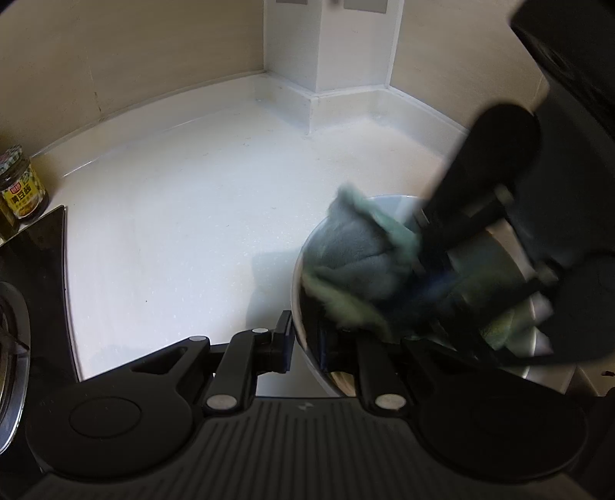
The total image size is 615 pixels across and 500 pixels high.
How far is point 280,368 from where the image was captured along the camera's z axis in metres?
0.103

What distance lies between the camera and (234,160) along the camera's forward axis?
353 mm

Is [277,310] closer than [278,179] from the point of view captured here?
Yes

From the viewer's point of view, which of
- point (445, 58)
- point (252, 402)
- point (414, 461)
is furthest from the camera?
point (445, 58)

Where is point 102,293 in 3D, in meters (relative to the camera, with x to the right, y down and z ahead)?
(-0.199, 0.038, 0.225)

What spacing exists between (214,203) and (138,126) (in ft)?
0.819

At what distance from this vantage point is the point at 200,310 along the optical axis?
224 millimetres

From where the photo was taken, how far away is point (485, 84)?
26.7 centimetres

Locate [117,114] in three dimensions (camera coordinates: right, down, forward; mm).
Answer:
(-308, -224, 348)

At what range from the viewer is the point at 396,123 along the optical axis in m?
0.423

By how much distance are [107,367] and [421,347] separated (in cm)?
23.5

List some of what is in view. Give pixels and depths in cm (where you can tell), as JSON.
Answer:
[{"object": "black stove", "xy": [34, 269]}, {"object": "grey-green cloth", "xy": [354, 262]}, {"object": "white table", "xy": [173, 230], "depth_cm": 27.6}, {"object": "bowl", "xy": [297, 288]}, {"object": "jar", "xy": [21, 184]}]

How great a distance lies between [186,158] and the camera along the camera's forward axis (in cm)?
35.5

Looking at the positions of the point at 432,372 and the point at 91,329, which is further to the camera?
the point at 91,329

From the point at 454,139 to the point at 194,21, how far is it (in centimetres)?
43.5

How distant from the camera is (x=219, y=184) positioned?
324 mm

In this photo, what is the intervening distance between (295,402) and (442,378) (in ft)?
0.125

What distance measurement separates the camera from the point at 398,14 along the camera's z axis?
31.3 cm
